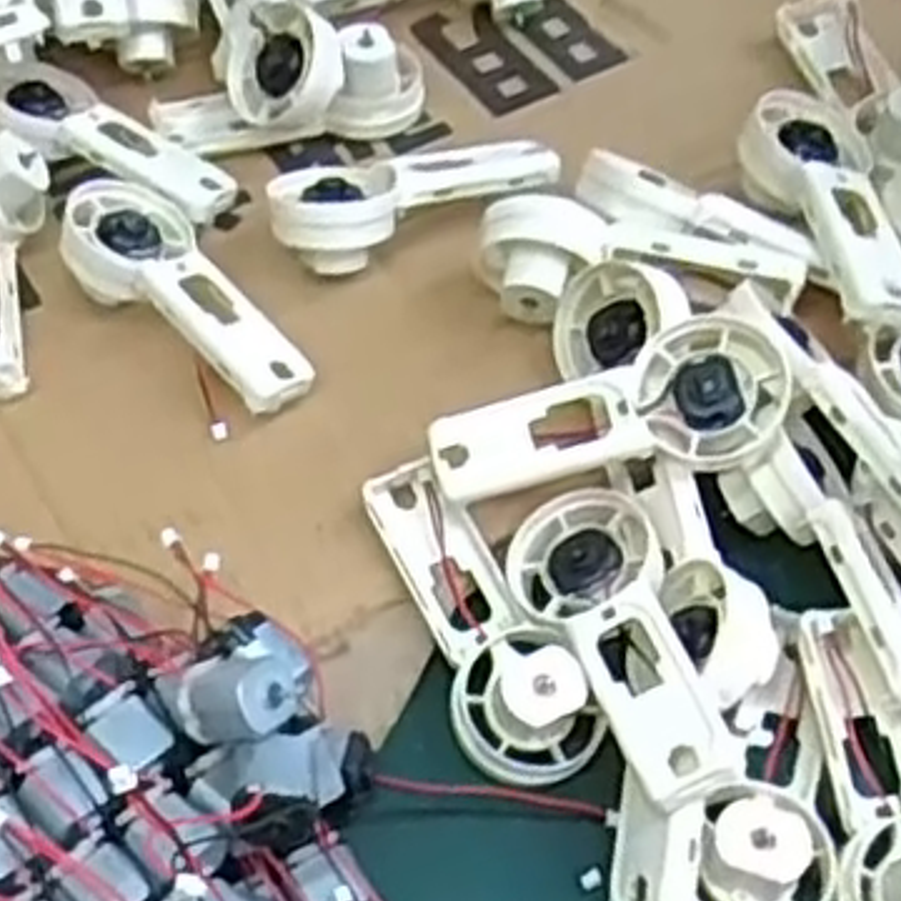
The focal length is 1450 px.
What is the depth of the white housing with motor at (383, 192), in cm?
45.1
